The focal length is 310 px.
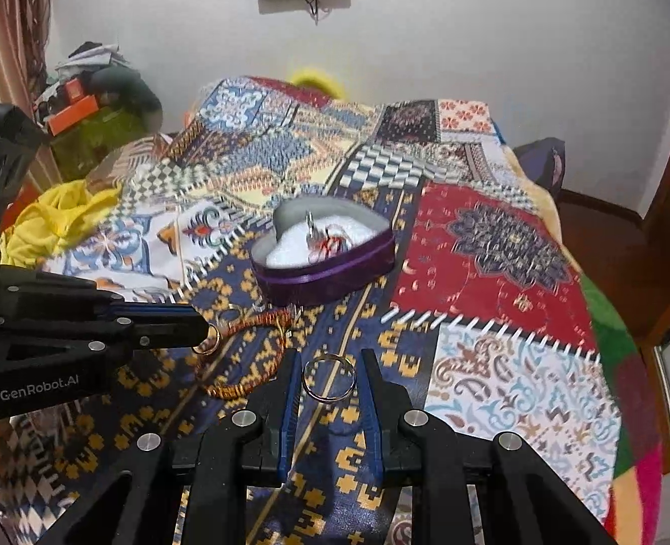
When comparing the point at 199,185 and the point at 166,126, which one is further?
the point at 166,126

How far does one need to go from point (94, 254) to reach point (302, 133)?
1.059ft

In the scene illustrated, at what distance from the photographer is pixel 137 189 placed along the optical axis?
1.553ft

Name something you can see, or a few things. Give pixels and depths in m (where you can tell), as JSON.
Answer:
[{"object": "patchwork bedspread", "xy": [495, 272], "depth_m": 0.207}, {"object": "red-orange braided bracelet", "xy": [233, 391]}, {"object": "small gold ring", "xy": [211, 343]}, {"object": "silver ring", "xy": [329, 378]}, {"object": "purple heart-shaped box", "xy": [334, 280], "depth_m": 0.200}]

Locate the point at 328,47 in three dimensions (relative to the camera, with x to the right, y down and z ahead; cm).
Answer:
(-1.7, -101.1, 112.9)

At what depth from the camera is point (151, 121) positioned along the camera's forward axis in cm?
146.4

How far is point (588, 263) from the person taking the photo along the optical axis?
3.541 ft

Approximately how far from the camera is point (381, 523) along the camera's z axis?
99mm

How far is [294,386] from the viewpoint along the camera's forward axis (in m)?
0.092

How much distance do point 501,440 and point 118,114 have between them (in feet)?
6.267

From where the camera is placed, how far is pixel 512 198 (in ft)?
1.165

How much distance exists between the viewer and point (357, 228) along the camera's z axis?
233mm

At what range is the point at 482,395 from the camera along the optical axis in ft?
0.445

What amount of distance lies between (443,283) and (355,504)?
15.0cm

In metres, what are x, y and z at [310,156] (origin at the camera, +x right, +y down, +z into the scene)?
(-0.029, -0.142, 0.364)

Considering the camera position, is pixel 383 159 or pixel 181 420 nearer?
pixel 181 420

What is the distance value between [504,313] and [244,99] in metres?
0.670

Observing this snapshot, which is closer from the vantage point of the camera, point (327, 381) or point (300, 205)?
point (327, 381)
